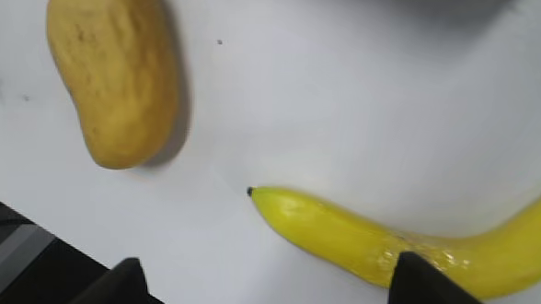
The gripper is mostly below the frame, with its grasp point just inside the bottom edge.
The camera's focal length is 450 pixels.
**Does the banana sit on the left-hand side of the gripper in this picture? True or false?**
false

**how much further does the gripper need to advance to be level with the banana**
105 millimeters

